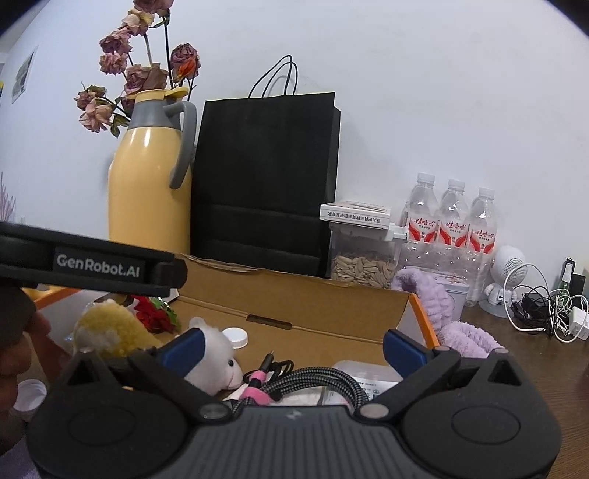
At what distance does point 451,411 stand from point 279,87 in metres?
0.586

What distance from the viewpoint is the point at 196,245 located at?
48.9cm

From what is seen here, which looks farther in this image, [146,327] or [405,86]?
[405,86]

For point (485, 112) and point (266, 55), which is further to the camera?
point (266, 55)

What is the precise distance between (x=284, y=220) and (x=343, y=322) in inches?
7.70

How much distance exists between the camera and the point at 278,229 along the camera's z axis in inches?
17.09

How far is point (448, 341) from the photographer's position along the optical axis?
9.60 inches

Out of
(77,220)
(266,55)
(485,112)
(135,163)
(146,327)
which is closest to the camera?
(146,327)

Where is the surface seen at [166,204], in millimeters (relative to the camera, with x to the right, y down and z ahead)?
(-180, -86, 346)

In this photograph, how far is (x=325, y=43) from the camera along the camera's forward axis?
0.422 m

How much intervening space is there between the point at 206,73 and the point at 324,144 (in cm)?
38.7

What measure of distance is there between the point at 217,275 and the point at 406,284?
242 millimetres

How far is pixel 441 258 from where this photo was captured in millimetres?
435

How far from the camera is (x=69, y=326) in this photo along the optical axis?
189 mm

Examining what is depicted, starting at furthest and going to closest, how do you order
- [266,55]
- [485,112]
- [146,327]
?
[266,55] → [485,112] → [146,327]

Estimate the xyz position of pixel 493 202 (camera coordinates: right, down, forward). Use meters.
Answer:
(0.387, -0.125, 0.421)

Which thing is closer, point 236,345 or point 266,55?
point 236,345

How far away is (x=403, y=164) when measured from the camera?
0.457 meters

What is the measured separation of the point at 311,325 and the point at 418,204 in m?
0.291

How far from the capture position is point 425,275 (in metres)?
0.317

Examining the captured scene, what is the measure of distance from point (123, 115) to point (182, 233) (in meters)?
0.362

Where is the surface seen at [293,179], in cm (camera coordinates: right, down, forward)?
(-0.1, -13.3, 40.8)

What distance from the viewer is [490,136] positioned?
0.388m
